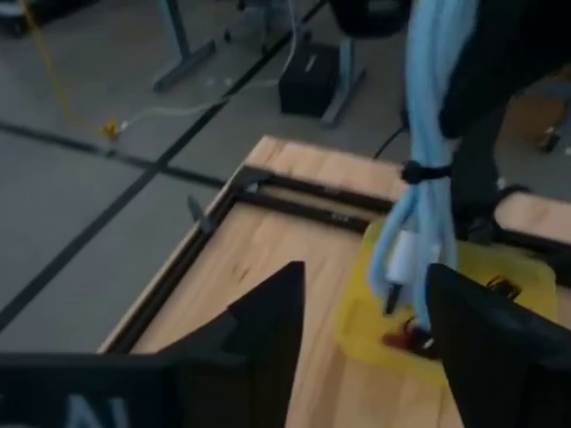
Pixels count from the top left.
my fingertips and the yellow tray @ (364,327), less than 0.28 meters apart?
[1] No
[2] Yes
1
